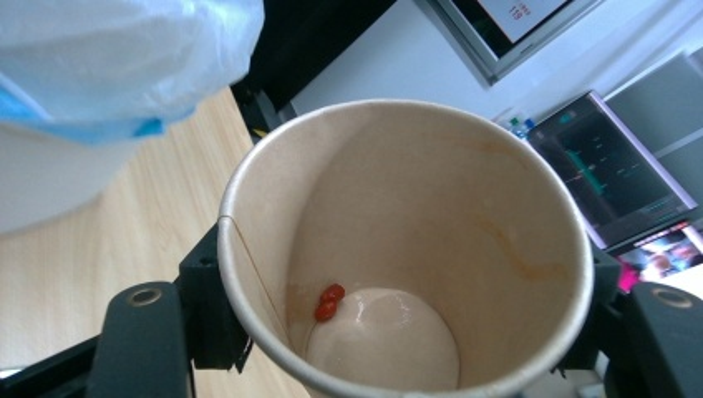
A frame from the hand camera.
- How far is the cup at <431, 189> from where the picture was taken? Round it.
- roughly 12 cm
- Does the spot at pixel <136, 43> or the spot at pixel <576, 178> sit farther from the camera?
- the spot at pixel <576, 178>
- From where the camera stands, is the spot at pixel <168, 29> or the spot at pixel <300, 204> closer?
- the spot at pixel <300, 204>
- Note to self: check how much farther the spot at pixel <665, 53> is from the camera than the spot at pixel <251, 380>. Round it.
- roughly 117 cm
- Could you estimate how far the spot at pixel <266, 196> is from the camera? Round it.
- roughly 9 cm
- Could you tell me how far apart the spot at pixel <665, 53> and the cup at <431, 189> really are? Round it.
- roughly 201 cm
